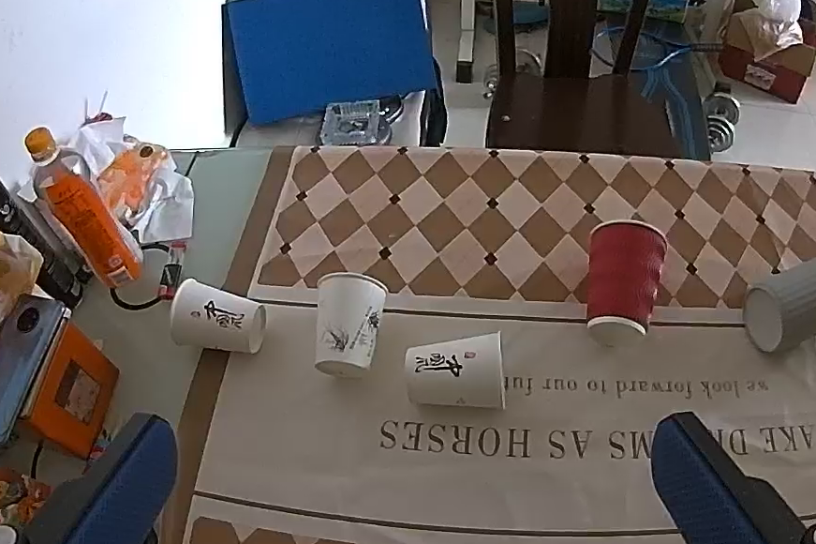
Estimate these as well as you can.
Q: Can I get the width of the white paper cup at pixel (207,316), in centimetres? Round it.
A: 6
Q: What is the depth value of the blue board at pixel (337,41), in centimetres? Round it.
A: 124
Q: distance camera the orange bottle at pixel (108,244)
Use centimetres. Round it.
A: 61
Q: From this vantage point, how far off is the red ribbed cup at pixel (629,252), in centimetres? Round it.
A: 56
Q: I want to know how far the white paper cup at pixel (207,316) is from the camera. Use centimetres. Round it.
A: 57
